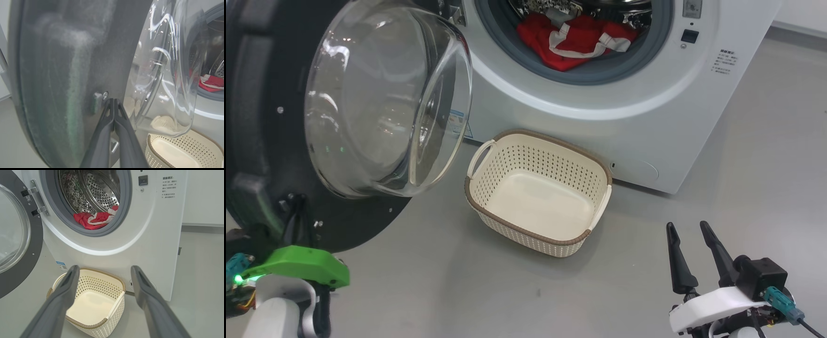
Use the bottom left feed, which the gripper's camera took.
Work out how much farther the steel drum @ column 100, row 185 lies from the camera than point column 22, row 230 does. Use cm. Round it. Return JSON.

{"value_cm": 23}

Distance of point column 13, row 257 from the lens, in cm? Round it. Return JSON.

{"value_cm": 41}

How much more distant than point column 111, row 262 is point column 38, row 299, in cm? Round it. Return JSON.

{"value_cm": 14}

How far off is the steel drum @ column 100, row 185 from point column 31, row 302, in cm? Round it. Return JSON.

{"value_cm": 69}

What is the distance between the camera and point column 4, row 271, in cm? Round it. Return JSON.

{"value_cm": 38}

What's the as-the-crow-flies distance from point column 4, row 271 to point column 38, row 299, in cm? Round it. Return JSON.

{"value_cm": 32}

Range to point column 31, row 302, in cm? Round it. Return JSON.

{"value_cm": 62}

